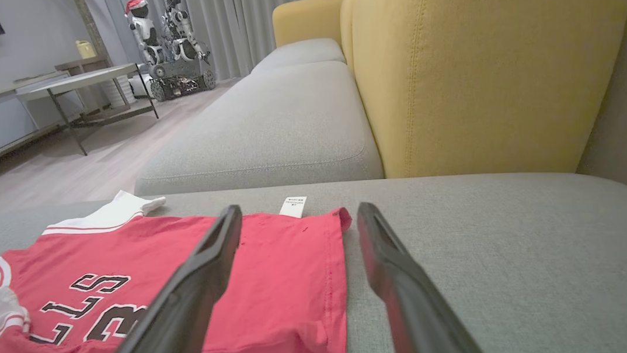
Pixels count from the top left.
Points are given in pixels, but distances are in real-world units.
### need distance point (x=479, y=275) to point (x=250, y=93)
93 centimeters.

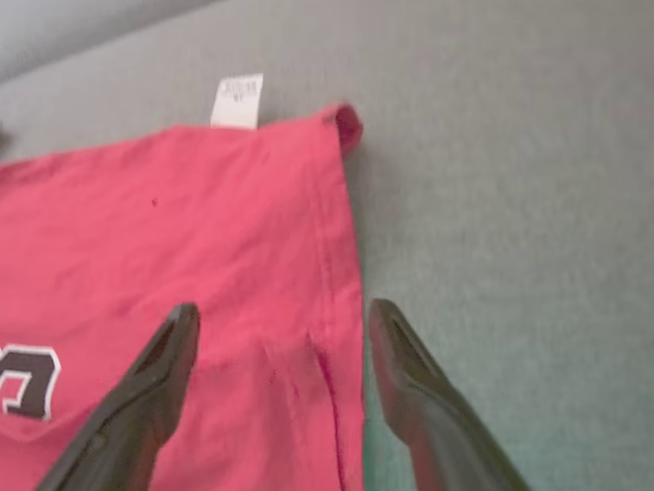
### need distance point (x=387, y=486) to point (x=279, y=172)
14 centimeters.

